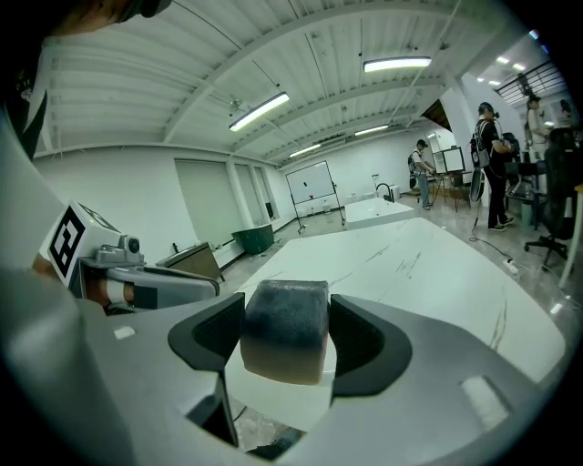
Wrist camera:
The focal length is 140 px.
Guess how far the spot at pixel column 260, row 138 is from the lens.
134.4 inches
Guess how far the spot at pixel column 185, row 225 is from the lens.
86.5 inches
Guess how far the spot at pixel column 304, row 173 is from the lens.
141.0 inches
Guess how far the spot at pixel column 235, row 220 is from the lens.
144.1 inches
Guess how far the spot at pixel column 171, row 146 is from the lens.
79.0 inches
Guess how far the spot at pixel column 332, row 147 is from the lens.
182.7 inches
